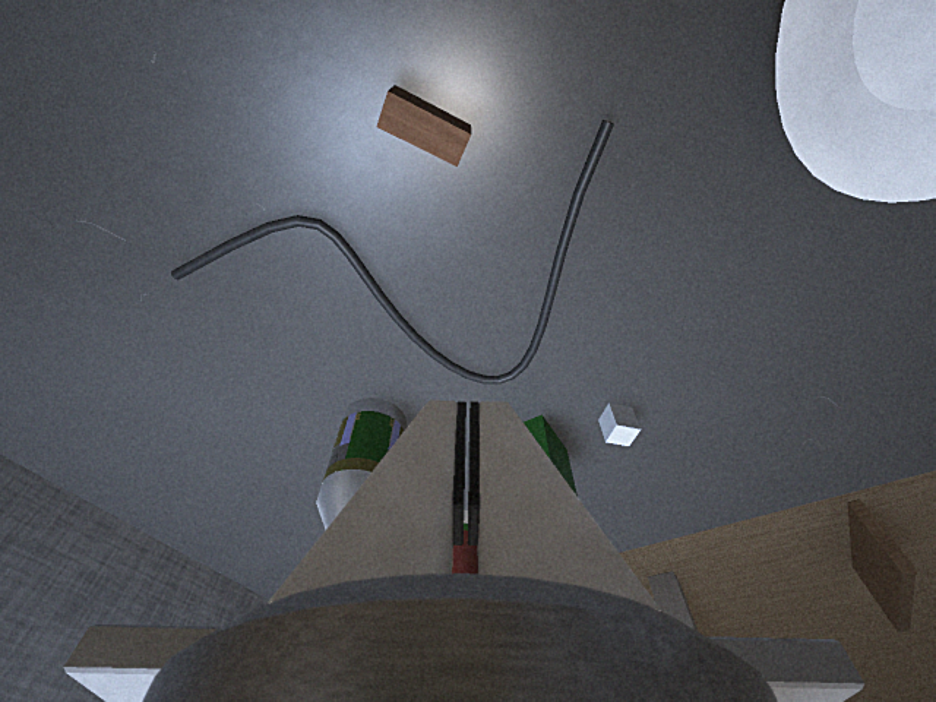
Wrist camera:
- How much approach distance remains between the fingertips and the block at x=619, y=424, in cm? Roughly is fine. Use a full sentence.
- The forward offset of the block at x=619, y=424 from the gripper's fingertips along the approach axis is 17 cm.
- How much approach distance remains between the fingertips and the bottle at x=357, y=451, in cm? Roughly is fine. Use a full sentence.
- The forward offset of the bottle at x=357, y=451 from the gripper's fingertips along the approach axis is 14 cm.
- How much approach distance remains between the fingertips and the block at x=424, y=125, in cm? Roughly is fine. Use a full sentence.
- The forward offset of the block at x=424, y=125 from the gripper's fingertips along the approach axis is 17 cm.
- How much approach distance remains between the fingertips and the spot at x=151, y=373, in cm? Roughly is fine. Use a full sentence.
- The forward offset of the spot at x=151, y=373 from the gripper's fingertips along the approach axis is 19 cm.
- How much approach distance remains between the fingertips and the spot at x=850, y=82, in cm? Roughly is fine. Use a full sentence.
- The forward offset of the spot at x=850, y=82 from the gripper's fingertips along the approach axis is 19 cm.
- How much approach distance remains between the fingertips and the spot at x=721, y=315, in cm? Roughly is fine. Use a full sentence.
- The forward offset of the spot at x=721, y=315 from the gripper's fingertips along the approach axis is 20 cm.
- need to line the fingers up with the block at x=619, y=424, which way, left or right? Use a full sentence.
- To line up with the block at x=619, y=424, the gripper must shift right.
